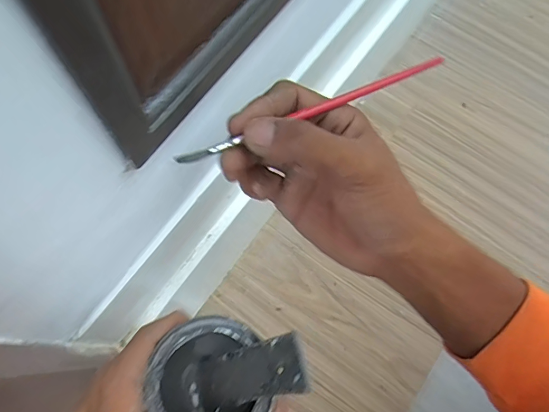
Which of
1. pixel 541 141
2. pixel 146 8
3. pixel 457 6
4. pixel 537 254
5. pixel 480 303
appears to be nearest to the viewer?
pixel 146 8

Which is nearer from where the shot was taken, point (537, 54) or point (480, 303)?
point (480, 303)

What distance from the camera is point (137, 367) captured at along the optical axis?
20.8cm

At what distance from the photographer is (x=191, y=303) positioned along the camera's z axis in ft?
1.925

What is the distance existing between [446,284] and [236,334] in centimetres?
13.5

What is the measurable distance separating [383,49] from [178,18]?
2.273 feet

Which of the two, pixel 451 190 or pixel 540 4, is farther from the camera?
pixel 540 4

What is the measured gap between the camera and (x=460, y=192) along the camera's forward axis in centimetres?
66.8

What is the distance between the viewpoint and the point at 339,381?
1.888 ft

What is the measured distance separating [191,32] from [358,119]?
0.356ft

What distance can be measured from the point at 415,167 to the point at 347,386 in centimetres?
35.5

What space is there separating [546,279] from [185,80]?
637mm

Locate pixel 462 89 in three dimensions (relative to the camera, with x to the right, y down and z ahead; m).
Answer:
(0.335, -0.209, 0.745)

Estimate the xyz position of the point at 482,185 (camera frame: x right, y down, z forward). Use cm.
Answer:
(33.6, -3.3, 67.3)

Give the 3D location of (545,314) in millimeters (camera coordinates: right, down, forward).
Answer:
(171, 68, 264)

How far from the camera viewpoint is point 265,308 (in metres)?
0.602

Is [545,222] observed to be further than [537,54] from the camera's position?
No

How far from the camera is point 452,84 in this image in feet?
2.447

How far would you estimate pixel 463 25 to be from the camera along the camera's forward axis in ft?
2.588

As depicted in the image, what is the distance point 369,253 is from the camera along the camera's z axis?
26.1 centimetres

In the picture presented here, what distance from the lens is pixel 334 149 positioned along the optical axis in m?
0.220

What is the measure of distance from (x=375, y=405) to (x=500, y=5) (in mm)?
753

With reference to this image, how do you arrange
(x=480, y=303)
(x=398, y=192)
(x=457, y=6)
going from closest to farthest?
(x=398, y=192), (x=480, y=303), (x=457, y=6)
